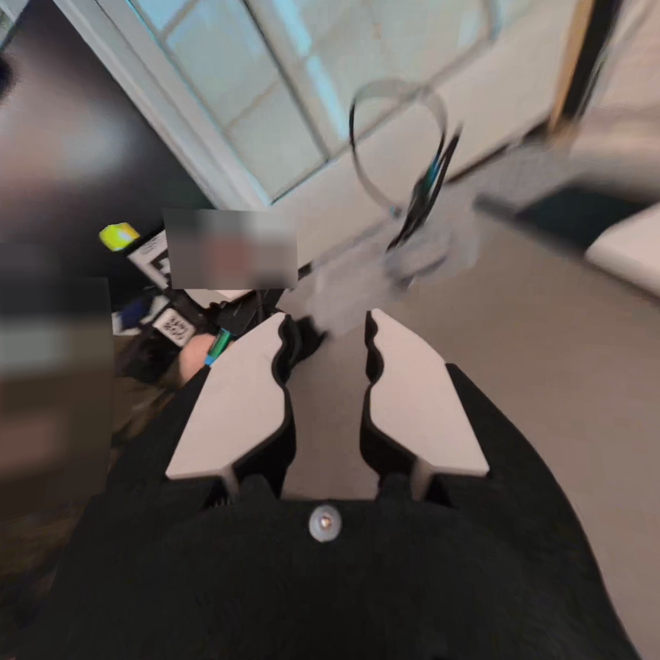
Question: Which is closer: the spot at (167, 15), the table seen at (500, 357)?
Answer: It's the table seen at (500, 357).

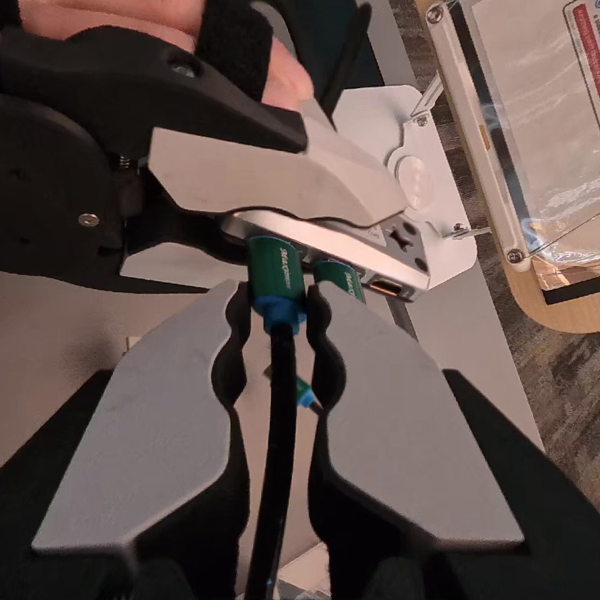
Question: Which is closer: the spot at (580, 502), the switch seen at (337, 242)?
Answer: It's the spot at (580, 502).

